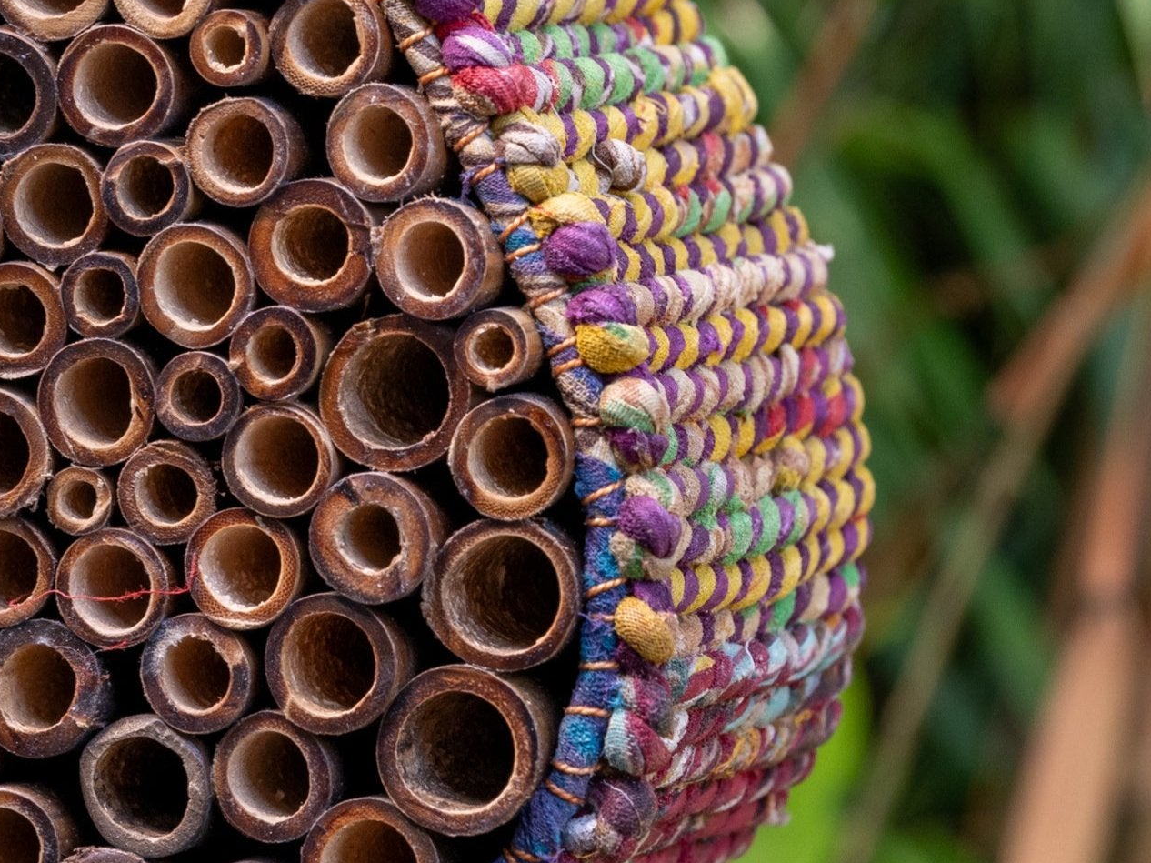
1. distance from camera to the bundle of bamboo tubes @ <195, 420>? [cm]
The bundle of bamboo tubes @ <195, 420> sits about 55.5 centimetres away.
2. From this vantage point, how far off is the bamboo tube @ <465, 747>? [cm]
Looks like 55.3 centimetres.
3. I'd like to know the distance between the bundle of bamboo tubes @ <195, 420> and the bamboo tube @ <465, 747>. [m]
Best guess: 0.056 metres.
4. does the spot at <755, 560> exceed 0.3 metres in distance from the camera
yes
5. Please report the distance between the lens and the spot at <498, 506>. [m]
About 0.535 metres from the camera.
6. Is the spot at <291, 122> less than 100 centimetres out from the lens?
yes
